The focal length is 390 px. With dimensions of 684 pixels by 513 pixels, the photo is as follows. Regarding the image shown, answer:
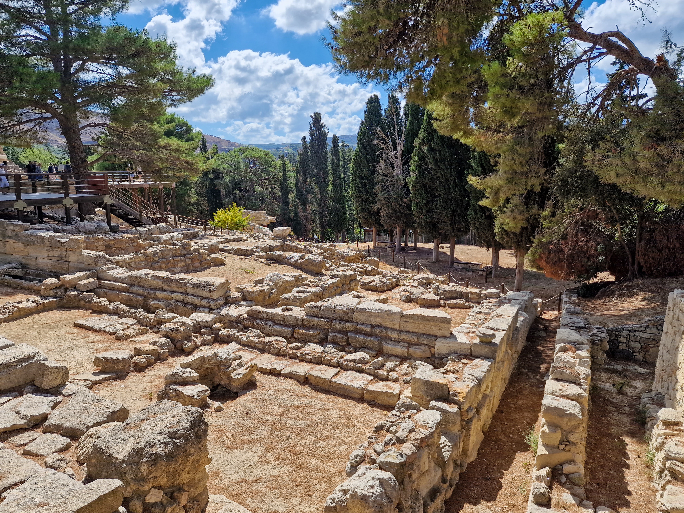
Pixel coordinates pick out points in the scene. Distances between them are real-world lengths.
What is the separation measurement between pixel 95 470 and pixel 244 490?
1.64 meters

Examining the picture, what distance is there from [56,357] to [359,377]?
18.8 ft

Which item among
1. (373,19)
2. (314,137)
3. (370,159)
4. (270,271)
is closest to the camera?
(373,19)

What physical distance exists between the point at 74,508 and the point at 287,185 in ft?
132

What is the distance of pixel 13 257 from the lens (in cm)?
1250

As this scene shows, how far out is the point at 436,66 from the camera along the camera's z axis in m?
10.1

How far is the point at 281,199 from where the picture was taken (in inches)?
1678

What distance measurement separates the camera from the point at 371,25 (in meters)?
9.45

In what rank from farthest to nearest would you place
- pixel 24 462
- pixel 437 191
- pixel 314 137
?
pixel 314 137, pixel 437 191, pixel 24 462

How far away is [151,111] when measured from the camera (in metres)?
17.6

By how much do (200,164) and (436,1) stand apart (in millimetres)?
14495

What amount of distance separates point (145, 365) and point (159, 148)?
1459 cm

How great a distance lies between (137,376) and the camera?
709 cm

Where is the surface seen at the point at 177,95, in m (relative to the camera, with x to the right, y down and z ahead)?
(-7.94, -7.77, 18.88)

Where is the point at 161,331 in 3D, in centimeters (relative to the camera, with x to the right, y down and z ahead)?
(-393, 162, 850)

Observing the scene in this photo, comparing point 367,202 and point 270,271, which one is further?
point 367,202

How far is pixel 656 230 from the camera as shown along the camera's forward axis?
38.9 feet

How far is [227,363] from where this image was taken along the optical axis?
6906mm

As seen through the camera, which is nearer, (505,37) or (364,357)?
(364,357)

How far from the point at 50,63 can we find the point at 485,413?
880 inches

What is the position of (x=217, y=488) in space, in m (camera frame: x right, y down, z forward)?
(-1.45, 2.72, 4.58)

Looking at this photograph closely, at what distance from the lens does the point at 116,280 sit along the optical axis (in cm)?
1098

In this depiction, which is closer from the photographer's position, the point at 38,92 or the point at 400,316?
the point at 400,316
